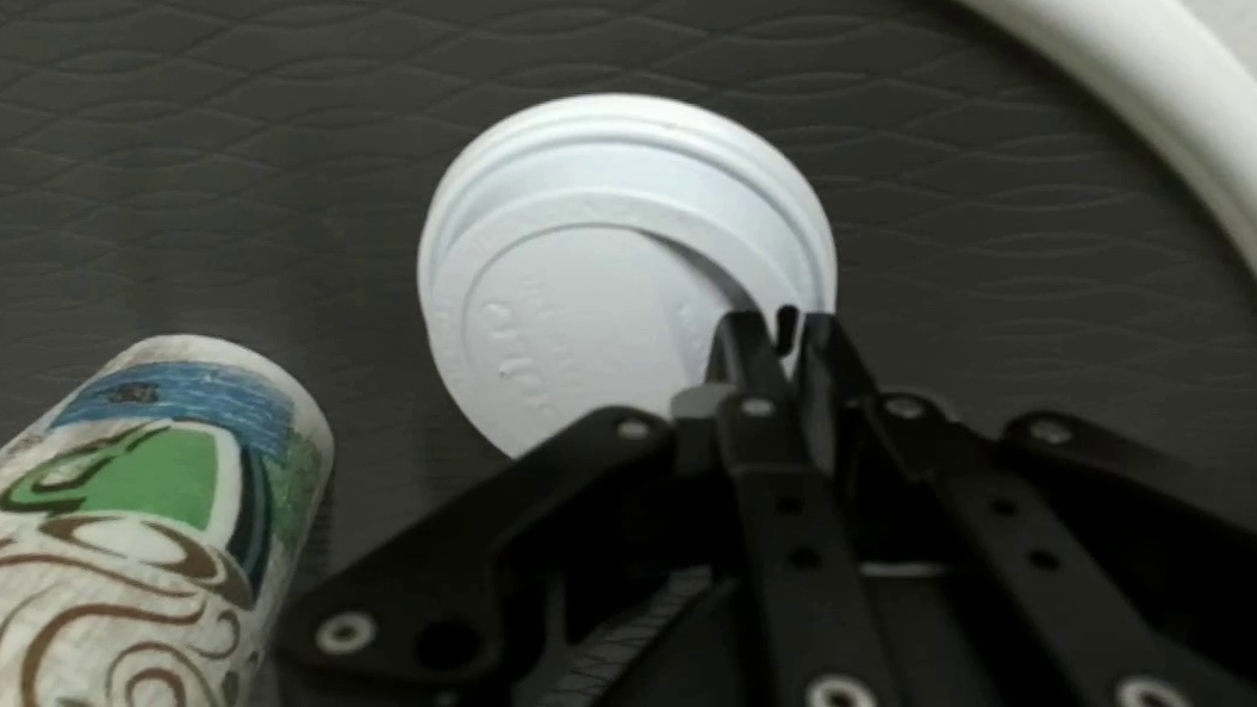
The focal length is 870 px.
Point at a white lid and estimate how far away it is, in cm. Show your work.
Pixel: (576, 314)
Edges: (422, 310), (819, 202)
Span in the image = sqrt((819 - 422)^2 + (310 - 202)^2) = 411 px
Actual span ≈ 8.0 cm
Depth = focal length * actual span / span in the image = 870 * 8.0 / 411 = 16.9 cm
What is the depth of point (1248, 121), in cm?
14.8
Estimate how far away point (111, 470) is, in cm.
17.9
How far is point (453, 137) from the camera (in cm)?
17.9
